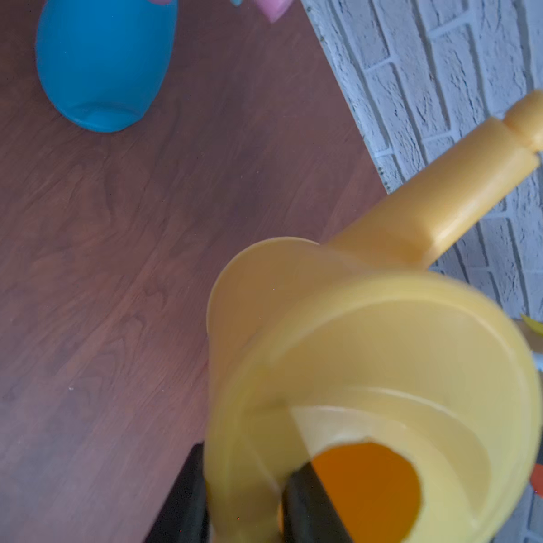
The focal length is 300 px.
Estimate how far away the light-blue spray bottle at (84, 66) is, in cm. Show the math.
Actual size ≈ 8.9 cm
Edges: (37, 66), (168, 66)
Size in pixels = 168 - 37 = 131 px
Distance = focal length × actual size / size in pixels = 300 × 8.9 / 131 = 20.4 cm
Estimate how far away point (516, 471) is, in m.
0.08
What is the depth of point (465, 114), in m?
0.45
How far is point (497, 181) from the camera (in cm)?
9.0
